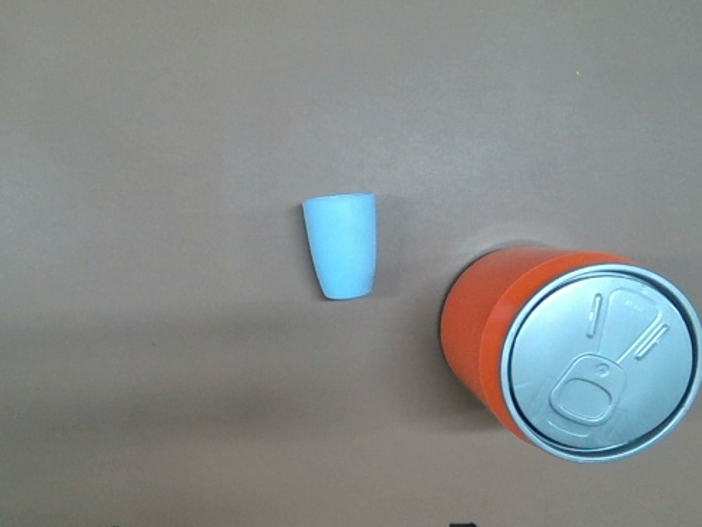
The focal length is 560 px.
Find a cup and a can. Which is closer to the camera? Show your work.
Cup: pixel (340, 221), depth ≈ 55.1 cm
Can: pixel (579, 344), depth ≈ 44.3 cm
Comparison: 44.3 < 55.1
Closer: can
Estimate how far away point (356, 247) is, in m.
0.563
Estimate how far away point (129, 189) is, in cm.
62.0
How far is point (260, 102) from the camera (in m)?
0.601
